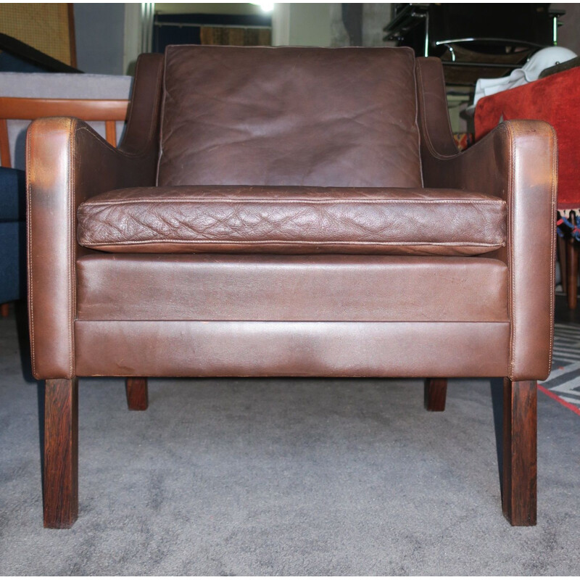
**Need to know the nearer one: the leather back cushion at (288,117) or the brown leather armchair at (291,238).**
The brown leather armchair, I think.

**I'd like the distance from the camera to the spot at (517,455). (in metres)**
Roughly 1.18 metres from the viewpoint.

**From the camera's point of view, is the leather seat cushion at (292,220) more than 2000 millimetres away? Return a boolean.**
false

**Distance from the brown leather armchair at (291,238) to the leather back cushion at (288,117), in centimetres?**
Somewhere around 57 centimetres.

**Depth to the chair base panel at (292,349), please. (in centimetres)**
Around 119 centimetres.

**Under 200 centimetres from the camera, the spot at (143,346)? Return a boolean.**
true

